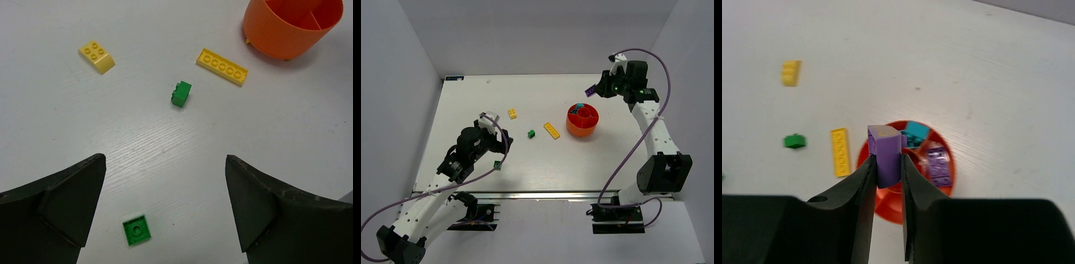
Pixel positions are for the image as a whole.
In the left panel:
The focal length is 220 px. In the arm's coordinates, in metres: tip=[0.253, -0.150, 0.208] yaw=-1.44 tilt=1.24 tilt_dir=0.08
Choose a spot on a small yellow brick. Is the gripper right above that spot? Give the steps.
Small yellow brick: at (97, 56)
Going straight down, the gripper lands at: (152, 188)
Gap right in the image ≈ -0.104 m
Gap up in the image ≈ 0.217 m
Image right, in the arm's axes = (cos(yaw), sin(yaw)) = (cos(-1.44), sin(-1.44)) = (0.130, -0.991)
Image up, in the arm's axes = (-sin(yaw), cos(yaw)) = (0.991, 0.130)
Move = gap right · image right + gap up · image up = -0.104 · (0.130, -0.991) + 0.217 · (0.991, 0.130) = (0.202, 0.131) m
Target = tip + move = (0.253, -0.150) + (0.202, 0.131) = (0.455, -0.019) m
Distance to move = √(0.202² + 0.131²) = 0.241 m
Lined up (within 0.02 m)? 0.241 ≥ 0.02, so no
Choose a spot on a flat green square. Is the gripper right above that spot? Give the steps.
Flat green square: at (137, 230)
Going straight down, the gripper lands at: (152, 188)
Gap right in the image ≈ -0.020 m
Gap up in the image ≈ -0.059 m
Image right, in the arm's axes = (cos(yaw), sin(yaw)) = (cos(-1.44), sin(-1.44)) = (0.130, -0.991)
Image up, in the arm's axes = (-sin(yaw), cos(yaw)) = (0.991, 0.130)
Move = gap right · image right + gap up · image up = -0.020 · (0.130, -0.991) + (-0.059) · (0.991, 0.130) = (-0.061, 0.012) m
Target = tip + move = (0.253, -0.150) + (-0.061, 0.012) = (0.192, -0.138) m
Distance to move = √((-0.061)² + 0.012²) = 0.062 m
Lined up (within 0.02 m)? 0.062 ≥ 0.02, so no
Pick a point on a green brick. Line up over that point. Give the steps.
Green brick: at (180, 93)
Going straight down, the gripper lands at: (152, 188)
Gap right in the image ≈ 0.039 m
Gap up in the image ≈ 0.147 m
Image right, in the arm's axes = (cos(yaw), sin(yaw)) = (cos(-1.44), sin(-1.44)) = (0.130, -0.991)
Image up, in the arm's axes = (-sin(yaw), cos(yaw)) = (0.991, 0.130)
Move = gap right · image right + gap up · image up = 0.039 · (0.130, -0.991) + 0.147 · (0.991, 0.130) = (0.151, -0.020) m
Target = tip + move = (0.253, -0.150) + (0.151, -0.020) = (0.404, -0.170) m
Distance to move = √(0.151² + (-0.020)²) = 0.152 m
Lined up already (within 0.02 m)? 0.152 ≥ 0.02, so no
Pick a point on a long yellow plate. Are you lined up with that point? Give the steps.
Long yellow plate: at (221, 66)
Going straight down, the gripper lands at: (152, 188)
Gap right in the image ≈ 0.120 m
Gap up in the image ≈ 0.225 m
Image right, in the arm's axes = (cos(yaw), sin(yaw)) = (cos(-1.44), sin(-1.44)) = (0.130, -0.991)
Image up, in the arm's axes = (-sin(yaw), cos(yaw)) = (0.991, 0.130)
Move = gap right · image right + gap up · image up = 0.120 · (0.130, -0.991) + 0.225 · (0.991, 0.130) = (0.239, -0.090) m
Target = tip + move = (0.253, -0.150) + (0.239, -0.090) = (0.492, -0.240) m
Distance to move = √(0.239² + (-0.090)²) = 0.255 m
Lined up (within 0.02 m)? 0.255 ≥ 0.02, so no
